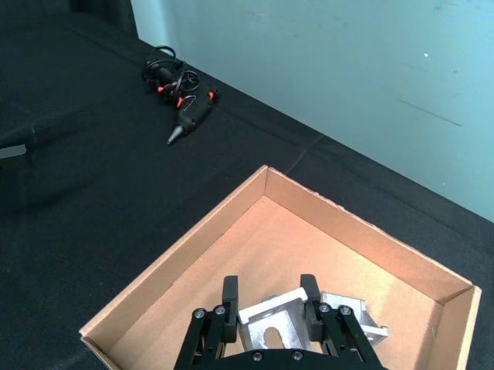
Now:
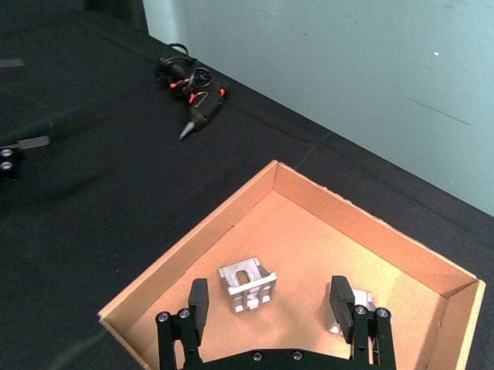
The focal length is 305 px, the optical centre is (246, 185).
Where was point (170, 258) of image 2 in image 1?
[156, 270]
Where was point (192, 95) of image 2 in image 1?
[180, 98]
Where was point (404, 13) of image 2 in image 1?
[394, 14]
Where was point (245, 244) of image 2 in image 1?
[235, 253]
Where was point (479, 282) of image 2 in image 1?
[475, 288]
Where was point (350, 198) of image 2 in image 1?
[342, 203]
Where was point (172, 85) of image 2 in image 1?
[159, 88]
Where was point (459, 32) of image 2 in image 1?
[448, 34]
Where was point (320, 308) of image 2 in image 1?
hidden
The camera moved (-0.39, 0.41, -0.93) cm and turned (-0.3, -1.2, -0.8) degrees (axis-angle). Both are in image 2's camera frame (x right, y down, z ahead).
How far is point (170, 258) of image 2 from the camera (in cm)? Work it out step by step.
Match in image 1: (156, 270)
Lens distortion: small
With the camera's turn undone = (156, 270) rotated by (0.3, 1.2, 0.8) degrees = (162, 267)
Disparity in y = 267 - 258 = 9 px, too small to triangulate
Depth by eye ~ 22.7 cm
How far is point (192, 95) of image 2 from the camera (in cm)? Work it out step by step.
Match in image 1: (180, 98)
Lens distortion: small
With the camera's turn undone = (180, 98) rotated by (0.3, 1.2, 0.8) degrees = (188, 96)
Disparity in x = 188 - 192 = -4 px, too small to triangulate
Depth by eye ~ 40.3 cm
